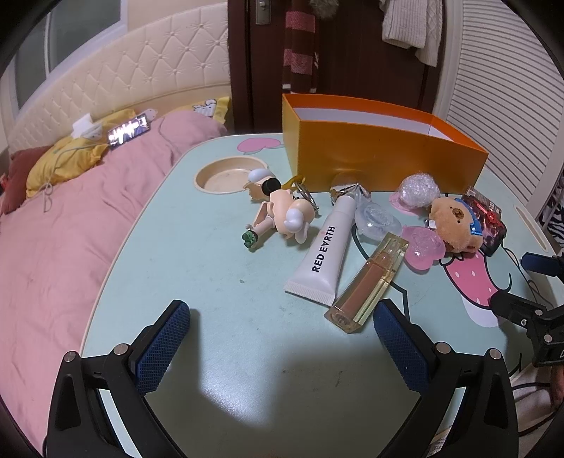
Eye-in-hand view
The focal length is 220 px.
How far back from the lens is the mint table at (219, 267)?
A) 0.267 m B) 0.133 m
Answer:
B
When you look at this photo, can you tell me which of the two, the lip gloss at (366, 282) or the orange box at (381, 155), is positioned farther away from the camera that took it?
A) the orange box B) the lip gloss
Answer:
A
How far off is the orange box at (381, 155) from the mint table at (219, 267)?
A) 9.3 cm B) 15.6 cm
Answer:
B
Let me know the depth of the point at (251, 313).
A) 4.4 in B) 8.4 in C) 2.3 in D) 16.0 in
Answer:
A
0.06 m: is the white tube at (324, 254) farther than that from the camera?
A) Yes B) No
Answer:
A
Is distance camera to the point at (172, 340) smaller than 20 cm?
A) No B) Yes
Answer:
B
